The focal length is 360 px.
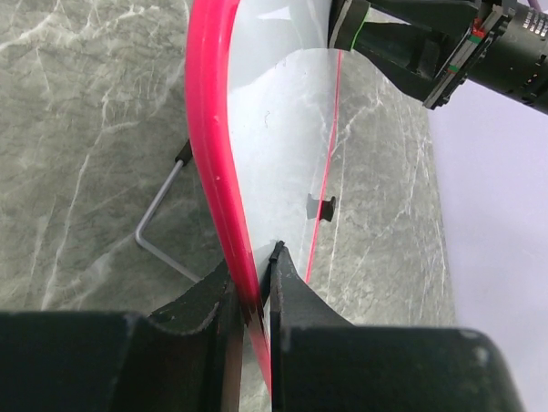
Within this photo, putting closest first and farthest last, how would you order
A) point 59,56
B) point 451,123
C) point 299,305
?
point 299,305
point 59,56
point 451,123

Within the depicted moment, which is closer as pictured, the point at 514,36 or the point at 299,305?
the point at 299,305

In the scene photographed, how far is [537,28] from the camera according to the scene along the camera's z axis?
242 mm

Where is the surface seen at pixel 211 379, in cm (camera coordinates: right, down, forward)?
(-1.2, 3.2, 6.6)

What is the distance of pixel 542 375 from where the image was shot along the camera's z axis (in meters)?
0.67

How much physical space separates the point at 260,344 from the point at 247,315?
1.8cm

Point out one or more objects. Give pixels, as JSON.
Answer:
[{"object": "whiteboard", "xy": [275, 127]}]

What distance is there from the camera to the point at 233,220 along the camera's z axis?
0.09m

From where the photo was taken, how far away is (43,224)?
0.21m

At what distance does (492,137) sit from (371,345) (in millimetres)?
868

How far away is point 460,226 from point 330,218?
1.701ft

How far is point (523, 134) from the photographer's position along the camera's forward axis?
71.7cm

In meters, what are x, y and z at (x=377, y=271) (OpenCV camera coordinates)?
(0.149, 0.094, 0.511)

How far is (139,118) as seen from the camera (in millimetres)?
271

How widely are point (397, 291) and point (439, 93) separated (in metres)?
0.36

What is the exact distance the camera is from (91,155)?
0.24m

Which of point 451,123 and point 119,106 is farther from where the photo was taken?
point 451,123

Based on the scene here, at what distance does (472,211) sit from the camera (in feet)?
2.52
